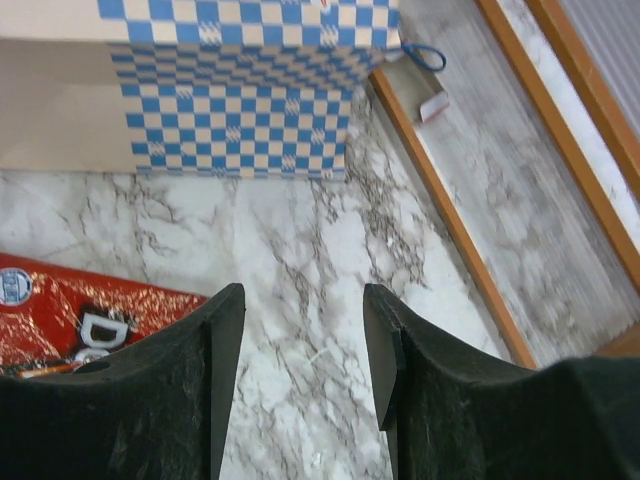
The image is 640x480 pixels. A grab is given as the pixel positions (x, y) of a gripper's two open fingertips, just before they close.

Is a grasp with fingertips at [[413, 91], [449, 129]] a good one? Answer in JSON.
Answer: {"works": true}

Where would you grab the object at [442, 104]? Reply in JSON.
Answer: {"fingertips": [[419, 96], [438, 125]]}

